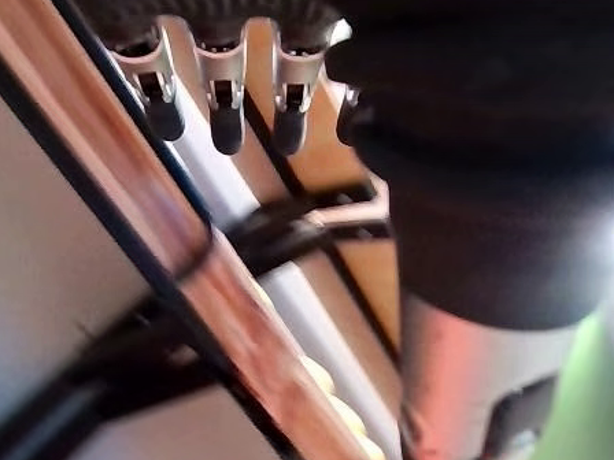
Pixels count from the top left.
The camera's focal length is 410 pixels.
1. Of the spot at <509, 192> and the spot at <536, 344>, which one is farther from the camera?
The spot at <536, 344> is deeper.
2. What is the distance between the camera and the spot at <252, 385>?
Approximately 341 millimetres.
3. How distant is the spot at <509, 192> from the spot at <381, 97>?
That's roughly 26 millimetres.
